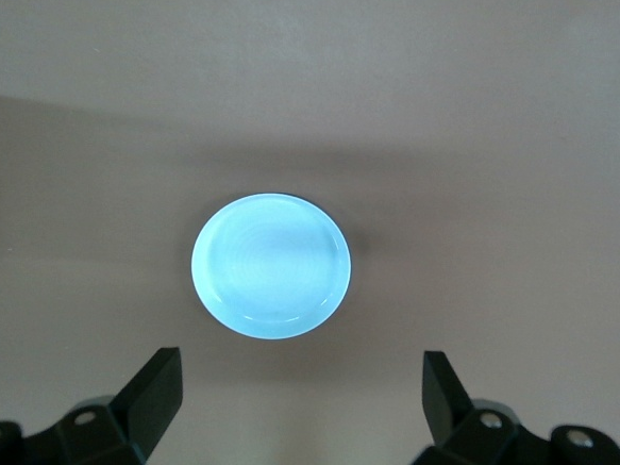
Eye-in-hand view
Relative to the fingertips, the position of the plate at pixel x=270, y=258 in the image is higher.
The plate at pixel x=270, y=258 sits 0.339 m from the gripper's fingertips.
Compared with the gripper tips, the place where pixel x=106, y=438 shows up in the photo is lower.
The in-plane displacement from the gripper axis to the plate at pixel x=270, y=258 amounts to 0.062 m left and 0.035 m down.
